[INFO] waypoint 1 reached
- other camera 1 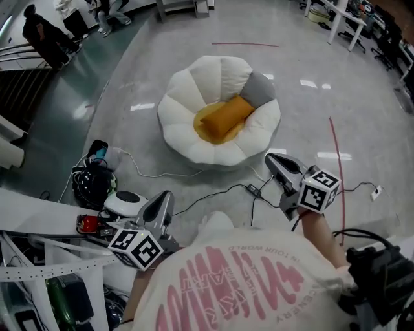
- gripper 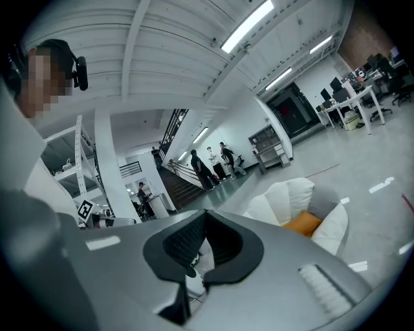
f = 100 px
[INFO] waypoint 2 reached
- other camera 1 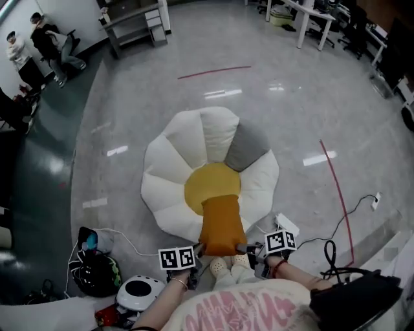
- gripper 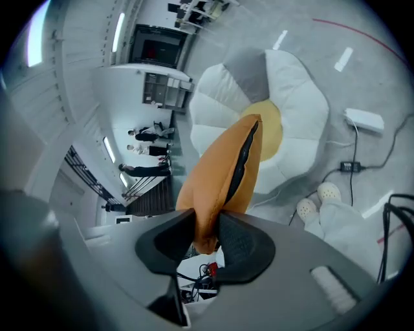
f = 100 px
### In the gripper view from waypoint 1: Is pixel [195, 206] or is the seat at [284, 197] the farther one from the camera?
Pixel [195, 206]

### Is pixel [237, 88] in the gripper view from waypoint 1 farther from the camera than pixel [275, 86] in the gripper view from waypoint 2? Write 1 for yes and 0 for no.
1

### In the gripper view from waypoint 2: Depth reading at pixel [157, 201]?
10.6 ft

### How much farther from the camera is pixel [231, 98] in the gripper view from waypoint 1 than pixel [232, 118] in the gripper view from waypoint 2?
8.0 ft

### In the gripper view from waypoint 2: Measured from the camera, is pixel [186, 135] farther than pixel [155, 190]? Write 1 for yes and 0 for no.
0

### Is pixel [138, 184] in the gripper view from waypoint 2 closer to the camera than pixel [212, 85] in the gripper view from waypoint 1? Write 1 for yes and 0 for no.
0

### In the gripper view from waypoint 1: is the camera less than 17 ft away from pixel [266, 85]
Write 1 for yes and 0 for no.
1

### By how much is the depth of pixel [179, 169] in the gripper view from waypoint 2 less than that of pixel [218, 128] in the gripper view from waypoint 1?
6.3 ft

